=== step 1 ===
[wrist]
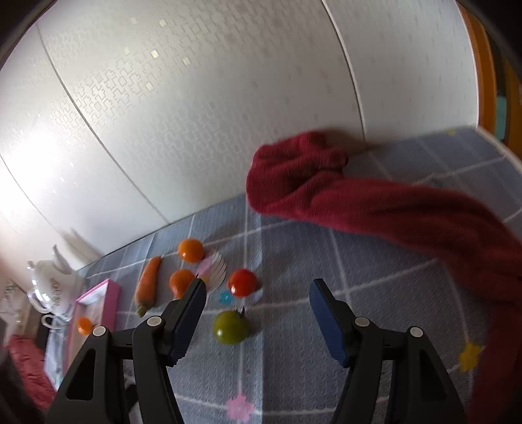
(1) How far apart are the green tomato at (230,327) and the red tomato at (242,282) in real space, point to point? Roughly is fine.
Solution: 5 cm
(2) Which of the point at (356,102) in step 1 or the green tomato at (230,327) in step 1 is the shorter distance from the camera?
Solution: the green tomato at (230,327) in step 1
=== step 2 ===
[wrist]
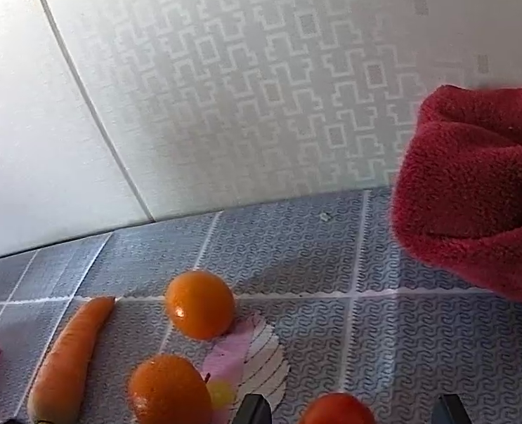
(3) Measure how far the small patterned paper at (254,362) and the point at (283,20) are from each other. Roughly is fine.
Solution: 18 cm
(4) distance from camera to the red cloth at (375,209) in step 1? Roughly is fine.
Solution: 16 cm
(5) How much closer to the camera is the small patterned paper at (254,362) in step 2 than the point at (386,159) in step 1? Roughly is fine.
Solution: 4 cm
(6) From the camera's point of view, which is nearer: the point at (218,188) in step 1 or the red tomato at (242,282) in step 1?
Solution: the red tomato at (242,282) in step 1
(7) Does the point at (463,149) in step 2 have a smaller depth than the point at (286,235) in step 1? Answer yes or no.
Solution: yes
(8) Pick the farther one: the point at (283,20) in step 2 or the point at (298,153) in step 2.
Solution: the point at (298,153) in step 2
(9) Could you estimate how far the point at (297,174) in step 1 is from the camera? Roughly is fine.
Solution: 20 cm
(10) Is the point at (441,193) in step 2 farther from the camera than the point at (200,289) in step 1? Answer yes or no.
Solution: yes
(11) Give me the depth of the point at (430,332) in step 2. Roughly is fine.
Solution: 18 cm
